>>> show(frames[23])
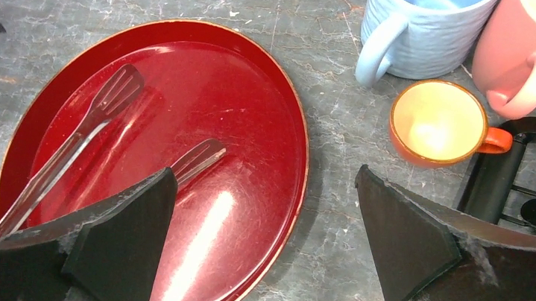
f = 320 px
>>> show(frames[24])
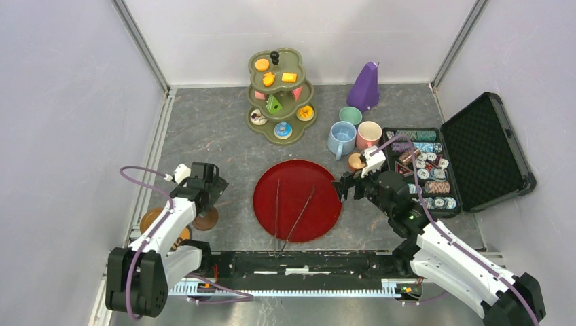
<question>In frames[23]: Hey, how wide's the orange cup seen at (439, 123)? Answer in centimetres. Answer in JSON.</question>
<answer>{"answer_cm": 6.7}</answer>
